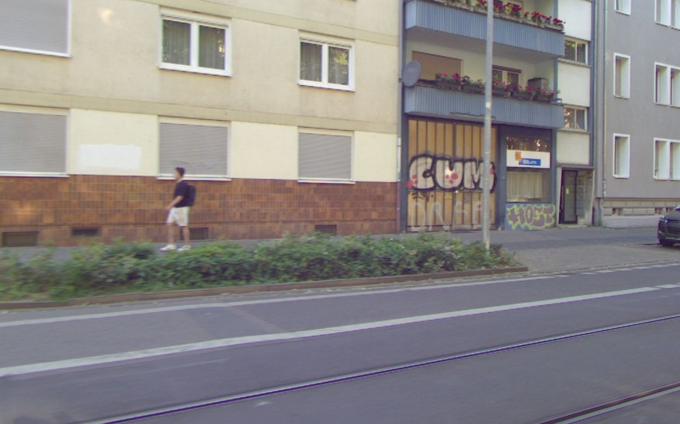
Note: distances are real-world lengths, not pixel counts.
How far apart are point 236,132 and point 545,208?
12998 mm

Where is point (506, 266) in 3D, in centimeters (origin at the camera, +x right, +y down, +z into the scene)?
(353, 112, 1171)

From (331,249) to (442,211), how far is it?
9865 millimetres

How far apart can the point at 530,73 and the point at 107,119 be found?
53.7 ft

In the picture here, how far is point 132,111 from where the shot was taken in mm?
13601

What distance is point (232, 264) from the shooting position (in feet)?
30.5

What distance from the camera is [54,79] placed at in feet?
41.6

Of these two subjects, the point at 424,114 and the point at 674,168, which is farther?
the point at 674,168

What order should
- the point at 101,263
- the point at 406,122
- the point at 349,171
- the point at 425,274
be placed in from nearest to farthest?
1. the point at 101,263
2. the point at 425,274
3. the point at 349,171
4. the point at 406,122

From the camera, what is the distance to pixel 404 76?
57.1 feet

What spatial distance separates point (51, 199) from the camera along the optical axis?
12.8m

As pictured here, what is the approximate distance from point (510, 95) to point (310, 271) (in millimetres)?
13006

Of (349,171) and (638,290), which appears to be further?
(349,171)

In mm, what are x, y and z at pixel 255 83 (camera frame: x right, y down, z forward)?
(-2393, -3471, 15225)

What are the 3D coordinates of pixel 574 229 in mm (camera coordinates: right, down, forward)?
(8084, 570, 18989)

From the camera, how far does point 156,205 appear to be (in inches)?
552

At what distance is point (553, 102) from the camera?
20.9 m

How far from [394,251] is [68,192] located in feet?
26.0

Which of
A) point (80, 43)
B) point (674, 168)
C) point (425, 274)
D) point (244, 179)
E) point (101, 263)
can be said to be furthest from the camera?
point (674, 168)

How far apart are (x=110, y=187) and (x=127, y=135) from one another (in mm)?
1322

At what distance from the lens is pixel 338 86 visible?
16.6 m

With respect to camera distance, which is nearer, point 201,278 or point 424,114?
point 201,278

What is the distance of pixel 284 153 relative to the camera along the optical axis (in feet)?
51.8
